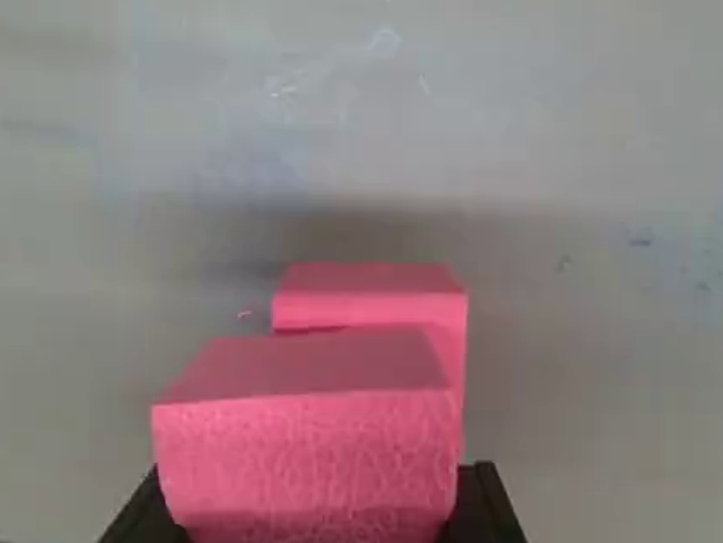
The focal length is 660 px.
The surface at <166, 256> closer than the surface at <379, 499>? True or false? false
Less than 50 centimetres from the camera: is that where the surface at <268, 190> is? True or false? true
Depth of the surface at <478, 193> from the viewer? A rough figure will do. Say it as you would aloud. twenty-six centimetres
Please report the distance between the lens and the surface at <273, 427>. A rough figure will do. Say it as you would aloud. eleven centimetres
Camera distance of the surface at <266, 533>? A rough figure will do. Say it as you would aloud. eleven centimetres
Does the surface at <24, 7> sit beyond the 60 centimetres mark from the camera? True or false? false
Measure how far the surface at <273, 427> and the surface at <268, 190> are from each other. A rough figure will do. Say it as you would aloud. sixteen centimetres
Report the point-to-point distance between the surface at <379, 499> and the surface at <24, 7>. A rough figure will do. Say it as you would aloud. twenty-three centimetres
